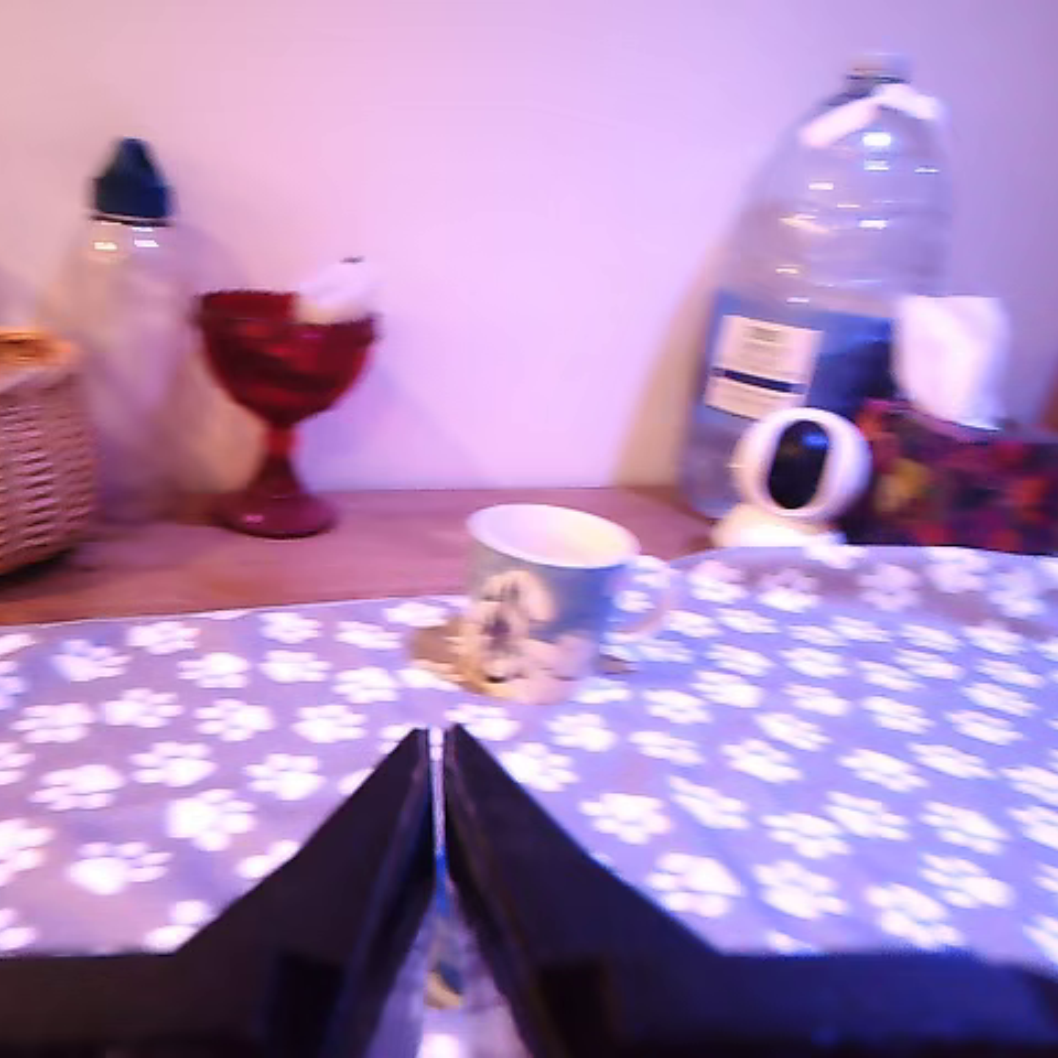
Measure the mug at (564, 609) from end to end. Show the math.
Actual span ≈ 10.5 cm
Edges: (555, 700), (575, 512)
Apparent span = √((575 - 555)² + (700 - 512)²) = 189 px
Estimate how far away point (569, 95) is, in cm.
71.1
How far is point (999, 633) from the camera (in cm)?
63.1
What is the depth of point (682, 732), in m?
0.485
